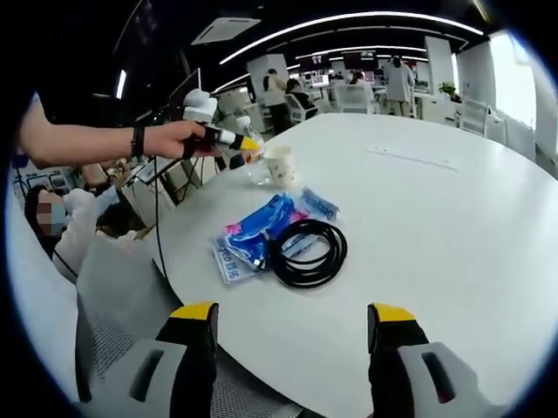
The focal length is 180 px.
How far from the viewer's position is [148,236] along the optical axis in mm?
428

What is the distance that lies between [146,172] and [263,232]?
50.2 centimetres

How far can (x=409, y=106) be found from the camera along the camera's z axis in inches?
75.43

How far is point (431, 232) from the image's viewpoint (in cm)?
23.1

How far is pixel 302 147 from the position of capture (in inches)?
23.96

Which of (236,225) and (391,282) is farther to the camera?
(236,225)

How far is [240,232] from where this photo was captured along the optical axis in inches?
12.21

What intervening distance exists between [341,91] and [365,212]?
278.4 centimetres

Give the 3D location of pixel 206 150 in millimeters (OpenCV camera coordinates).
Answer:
(-173, -143, 340)

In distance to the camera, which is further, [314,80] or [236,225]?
[314,80]

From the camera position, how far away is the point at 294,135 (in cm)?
75.3

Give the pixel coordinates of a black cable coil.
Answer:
(307, 252)

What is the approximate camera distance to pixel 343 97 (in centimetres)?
225.5

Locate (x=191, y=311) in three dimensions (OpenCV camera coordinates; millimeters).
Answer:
(-57, 55, 87)

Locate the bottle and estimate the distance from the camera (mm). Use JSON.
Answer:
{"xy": [255, 164], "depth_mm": 426}

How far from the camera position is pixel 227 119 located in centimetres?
423.0

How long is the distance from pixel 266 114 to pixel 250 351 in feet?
13.276

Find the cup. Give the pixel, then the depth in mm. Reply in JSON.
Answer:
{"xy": [281, 165], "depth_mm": 376}

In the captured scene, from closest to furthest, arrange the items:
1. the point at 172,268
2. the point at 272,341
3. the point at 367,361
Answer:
the point at 367,361, the point at 272,341, the point at 172,268

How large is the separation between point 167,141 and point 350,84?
9.125 ft
